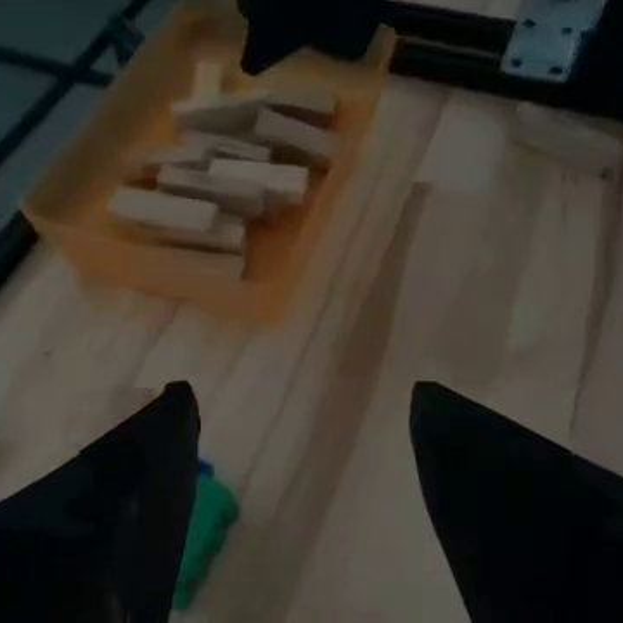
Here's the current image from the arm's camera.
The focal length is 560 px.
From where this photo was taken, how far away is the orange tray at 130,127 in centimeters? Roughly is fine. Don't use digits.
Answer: Forty-four centimetres
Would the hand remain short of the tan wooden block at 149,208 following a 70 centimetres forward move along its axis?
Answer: No
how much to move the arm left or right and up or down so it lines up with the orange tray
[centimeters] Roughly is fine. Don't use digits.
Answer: Eleven centimetres left and five centimetres up
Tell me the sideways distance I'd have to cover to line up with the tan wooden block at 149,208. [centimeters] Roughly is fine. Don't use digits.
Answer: Nine centimetres left
